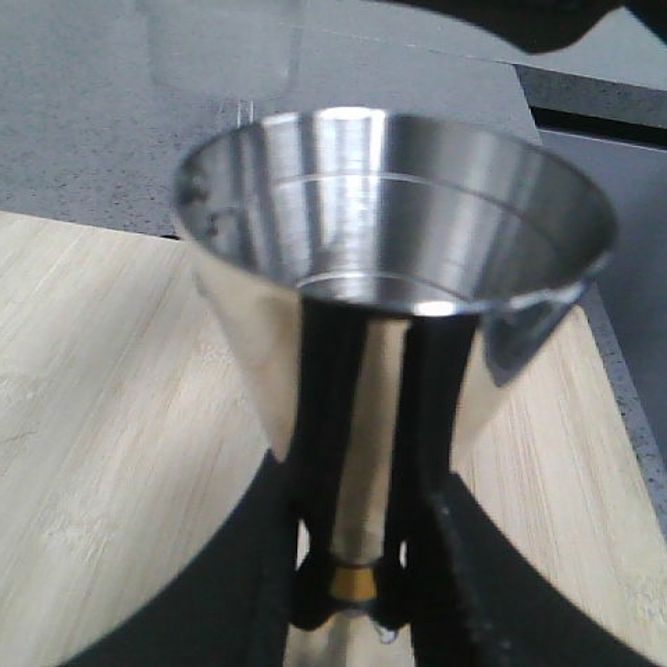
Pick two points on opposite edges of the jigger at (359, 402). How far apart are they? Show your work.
Physical size ≈ 8.0 cm
Opposite edges: (359, 109), (359, 613)
Size in the image = 613 - 109 = 504 px
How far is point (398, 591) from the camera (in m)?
0.074
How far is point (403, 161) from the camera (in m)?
0.122
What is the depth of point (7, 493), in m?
0.191
